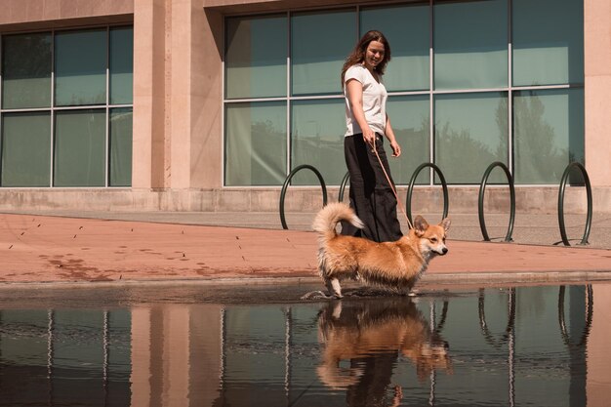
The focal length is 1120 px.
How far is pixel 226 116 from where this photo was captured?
1003 inches

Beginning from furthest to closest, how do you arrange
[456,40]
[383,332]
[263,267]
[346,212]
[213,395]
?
1. [456,40]
2. [263,267]
3. [346,212]
4. [383,332]
5. [213,395]

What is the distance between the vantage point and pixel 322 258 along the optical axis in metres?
8.50

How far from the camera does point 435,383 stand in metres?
4.93

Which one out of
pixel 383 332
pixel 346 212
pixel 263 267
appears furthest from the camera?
pixel 263 267

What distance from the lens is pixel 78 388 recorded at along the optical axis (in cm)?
481

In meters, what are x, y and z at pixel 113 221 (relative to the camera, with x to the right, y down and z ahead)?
(-2.54, 0.23, 14.80)

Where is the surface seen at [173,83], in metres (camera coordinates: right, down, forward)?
(-2.92, -2.65, 24.67)

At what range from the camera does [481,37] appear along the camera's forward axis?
22984 millimetres

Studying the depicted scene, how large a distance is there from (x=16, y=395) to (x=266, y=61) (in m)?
20.8

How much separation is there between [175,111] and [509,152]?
24.0ft

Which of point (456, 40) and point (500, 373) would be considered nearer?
point (500, 373)

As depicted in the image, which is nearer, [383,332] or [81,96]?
[383,332]

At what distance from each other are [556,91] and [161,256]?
13.1 m

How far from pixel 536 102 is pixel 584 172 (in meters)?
7.19

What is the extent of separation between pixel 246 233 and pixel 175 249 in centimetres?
158

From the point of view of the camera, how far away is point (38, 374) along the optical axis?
17.1 ft

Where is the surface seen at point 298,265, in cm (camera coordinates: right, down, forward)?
(-7, 62, 1107)

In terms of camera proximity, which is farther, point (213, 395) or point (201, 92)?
point (201, 92)

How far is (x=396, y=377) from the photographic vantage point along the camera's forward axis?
5086 mm

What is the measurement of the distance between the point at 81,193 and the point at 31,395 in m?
21.4

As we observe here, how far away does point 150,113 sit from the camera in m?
24.4

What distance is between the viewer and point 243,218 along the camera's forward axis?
2033 cm
